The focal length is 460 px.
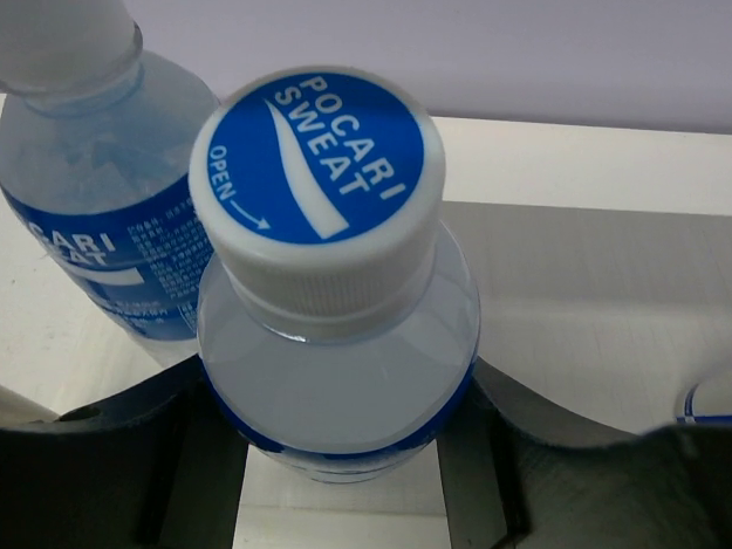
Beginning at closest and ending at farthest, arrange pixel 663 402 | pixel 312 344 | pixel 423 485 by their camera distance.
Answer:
pixel 312 344
pixel 423 485
pixel 663 402

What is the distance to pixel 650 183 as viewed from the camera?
0.402 metres

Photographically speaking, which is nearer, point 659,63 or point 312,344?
point 312,344

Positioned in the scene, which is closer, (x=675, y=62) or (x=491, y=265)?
(x=491, y=265)

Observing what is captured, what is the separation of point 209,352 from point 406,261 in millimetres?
50

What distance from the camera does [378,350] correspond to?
84 millimetres

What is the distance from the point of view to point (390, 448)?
9.0 cm

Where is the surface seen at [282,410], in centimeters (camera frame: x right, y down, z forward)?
(-1.6, 2.6, 8.6)

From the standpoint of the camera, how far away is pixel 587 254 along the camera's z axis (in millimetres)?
301

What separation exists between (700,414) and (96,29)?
285 millimetres

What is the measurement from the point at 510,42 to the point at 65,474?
1.448ft

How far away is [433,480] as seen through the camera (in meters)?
0.227

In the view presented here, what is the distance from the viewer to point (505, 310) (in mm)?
277

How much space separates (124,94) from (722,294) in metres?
0.339

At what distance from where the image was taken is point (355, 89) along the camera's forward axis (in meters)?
0.073

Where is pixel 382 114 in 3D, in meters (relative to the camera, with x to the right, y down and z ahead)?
(0.003, -0.024, 0.070)

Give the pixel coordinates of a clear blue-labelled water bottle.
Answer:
(335, 347)

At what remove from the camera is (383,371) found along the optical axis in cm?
8.5
